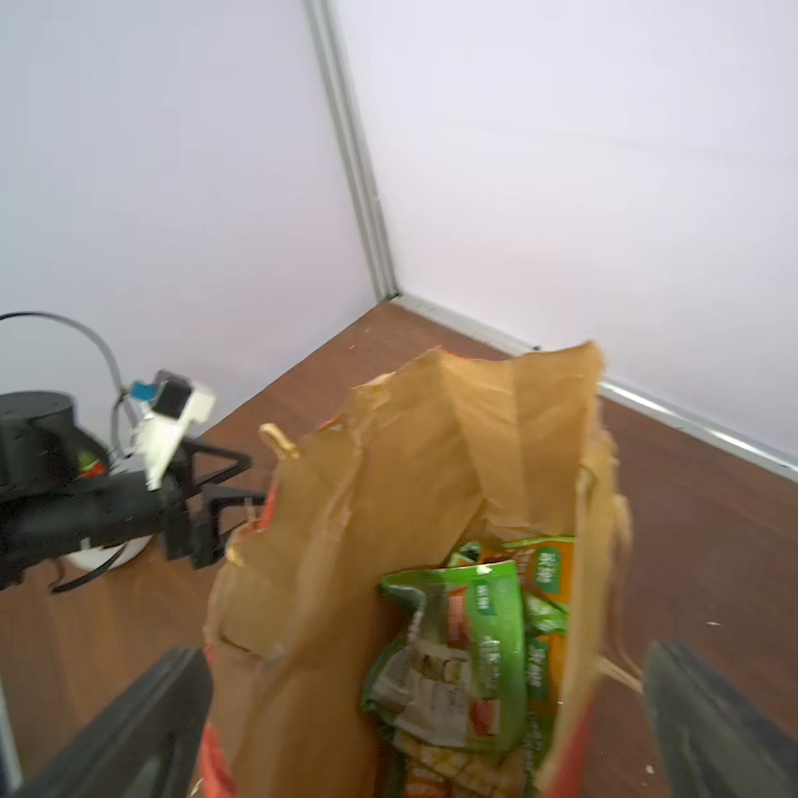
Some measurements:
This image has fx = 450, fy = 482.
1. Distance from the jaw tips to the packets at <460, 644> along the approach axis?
196mm
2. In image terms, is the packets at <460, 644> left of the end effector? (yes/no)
no
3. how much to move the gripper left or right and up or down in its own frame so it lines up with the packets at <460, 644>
46mm right; 261mm down
